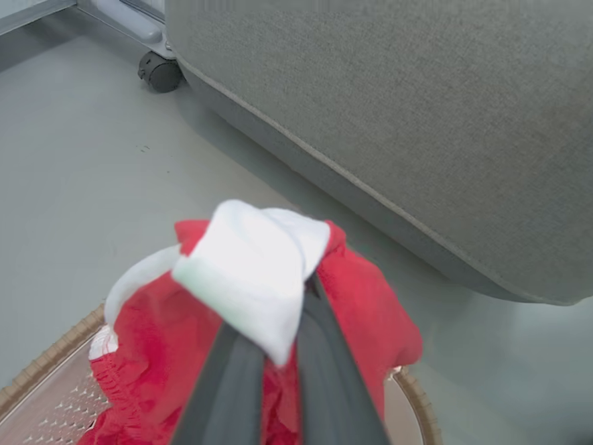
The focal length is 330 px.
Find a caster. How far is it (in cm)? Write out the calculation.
Position in the image: (160, 72)
Opposite edges: (139, 65), (179, 81)
Apparent size = sqrt((179 - 139)**2 + (81 - 65)**2) = 43 px
True size ~ 6.2 cm
Distance from the camera = focal length * true size / apparent size = 330 * 6.2 / 43 = 47.6 cm
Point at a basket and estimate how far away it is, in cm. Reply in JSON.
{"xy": [17, 439], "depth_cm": 18.8}
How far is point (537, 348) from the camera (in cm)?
42.2
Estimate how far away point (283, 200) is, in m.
0.459
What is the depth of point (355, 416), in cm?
5.6
